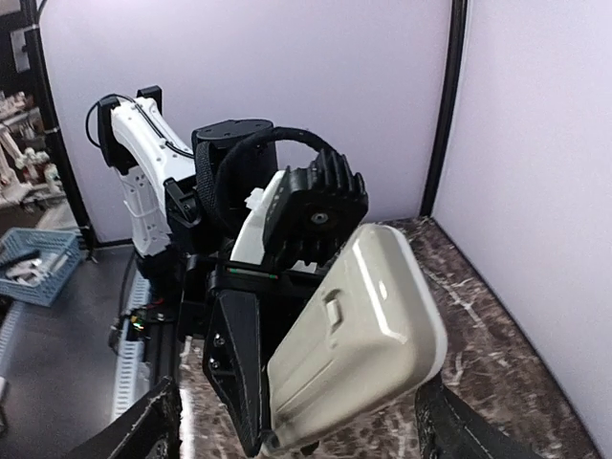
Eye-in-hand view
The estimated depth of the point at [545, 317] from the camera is 541 millimetres.
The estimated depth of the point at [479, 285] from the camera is 711 millimetres.
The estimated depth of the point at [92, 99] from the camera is 612 millimetres.
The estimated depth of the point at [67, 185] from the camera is 699 millimetres.
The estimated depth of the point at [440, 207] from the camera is 943 millimetres.
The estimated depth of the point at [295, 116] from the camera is 754 millimetres.
